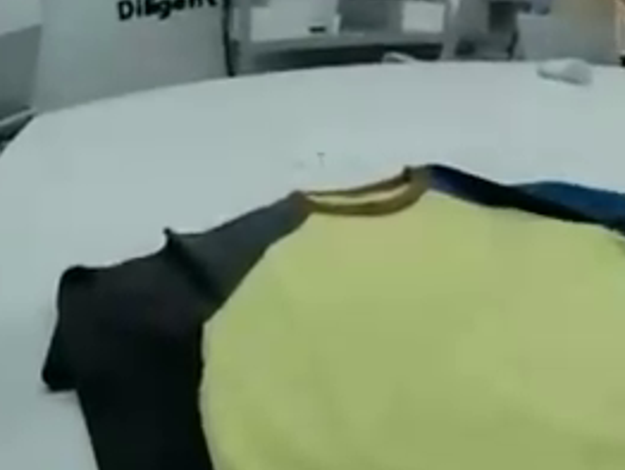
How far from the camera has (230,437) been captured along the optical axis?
0.767 ft

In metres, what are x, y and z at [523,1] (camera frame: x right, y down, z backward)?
(0.865, -1.031, -1.882)

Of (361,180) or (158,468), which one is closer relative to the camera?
(158,468)

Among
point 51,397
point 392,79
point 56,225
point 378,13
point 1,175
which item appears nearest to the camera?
point 51,397

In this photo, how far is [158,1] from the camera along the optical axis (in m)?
2.365

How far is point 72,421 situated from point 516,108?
0.798 metres

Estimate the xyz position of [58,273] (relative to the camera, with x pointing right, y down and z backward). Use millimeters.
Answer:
(-219, 28, -395)

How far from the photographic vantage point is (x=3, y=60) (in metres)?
1.792

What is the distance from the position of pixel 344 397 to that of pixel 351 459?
0.134 ft

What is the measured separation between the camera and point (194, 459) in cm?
22.5

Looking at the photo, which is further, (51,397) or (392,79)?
(392,79)

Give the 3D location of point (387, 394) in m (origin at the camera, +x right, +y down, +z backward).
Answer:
(0.038, 0.084, -0.255)

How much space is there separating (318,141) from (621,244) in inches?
15.31

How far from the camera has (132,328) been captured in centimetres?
31.1

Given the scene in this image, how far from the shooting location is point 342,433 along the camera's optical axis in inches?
9.27

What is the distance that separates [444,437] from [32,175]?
63.7 centimetres

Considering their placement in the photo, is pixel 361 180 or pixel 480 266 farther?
pixel 361 180

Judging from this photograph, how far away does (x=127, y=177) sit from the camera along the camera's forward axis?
57.3 centimetres

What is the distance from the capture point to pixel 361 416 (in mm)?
243

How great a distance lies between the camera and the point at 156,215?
47.6 centimetres

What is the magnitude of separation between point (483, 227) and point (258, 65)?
89.13 inches

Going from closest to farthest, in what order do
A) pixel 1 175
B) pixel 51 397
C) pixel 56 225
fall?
pixel 51 397 < pixel 56 225 < pixel 1 175

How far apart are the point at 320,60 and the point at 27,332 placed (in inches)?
96.35
